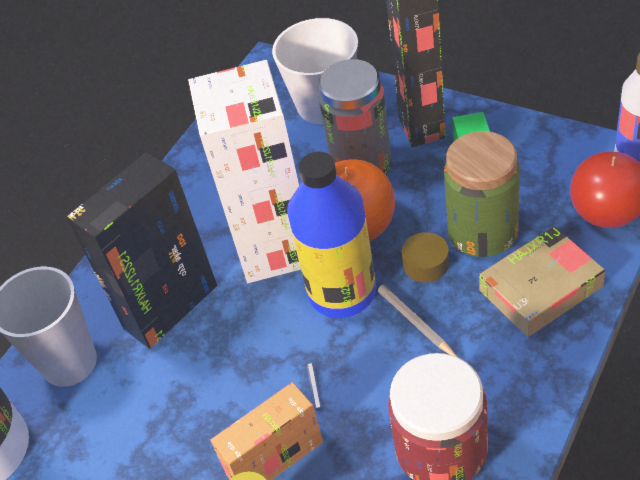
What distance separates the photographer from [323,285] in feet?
2.954

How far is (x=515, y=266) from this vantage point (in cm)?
91.3

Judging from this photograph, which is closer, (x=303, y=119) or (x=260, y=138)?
(x=260, y=138)

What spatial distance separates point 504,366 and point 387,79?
401mm

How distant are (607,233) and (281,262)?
314mm

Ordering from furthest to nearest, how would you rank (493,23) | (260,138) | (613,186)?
(493,23), (613,186), (260,138)

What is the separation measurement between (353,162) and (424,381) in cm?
26.7

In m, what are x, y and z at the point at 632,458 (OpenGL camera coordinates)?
(0.457, -0.319, -1.459)

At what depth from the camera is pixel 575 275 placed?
0.898 metres

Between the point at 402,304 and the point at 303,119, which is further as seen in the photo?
the point at 303,119

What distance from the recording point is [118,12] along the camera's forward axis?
7.626 ft

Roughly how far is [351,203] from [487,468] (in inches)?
9.72

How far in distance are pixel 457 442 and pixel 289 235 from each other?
0.901ft

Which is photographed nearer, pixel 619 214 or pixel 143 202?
pixel 143 202

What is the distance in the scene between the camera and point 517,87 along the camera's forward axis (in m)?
1.984

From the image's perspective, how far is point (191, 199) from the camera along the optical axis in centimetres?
106.0

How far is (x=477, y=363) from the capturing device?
0.885 meters

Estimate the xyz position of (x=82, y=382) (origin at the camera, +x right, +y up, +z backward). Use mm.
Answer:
(-221, -133, -930)

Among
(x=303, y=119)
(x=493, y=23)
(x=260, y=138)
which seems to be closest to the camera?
(x=260, y=138)

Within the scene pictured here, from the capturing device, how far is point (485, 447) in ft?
2.638

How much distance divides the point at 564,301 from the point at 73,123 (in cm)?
144.5

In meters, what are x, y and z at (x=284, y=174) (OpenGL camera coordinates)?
(-0.031, 0.058, -0.876)

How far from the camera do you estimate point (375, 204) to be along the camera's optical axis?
3.080ft
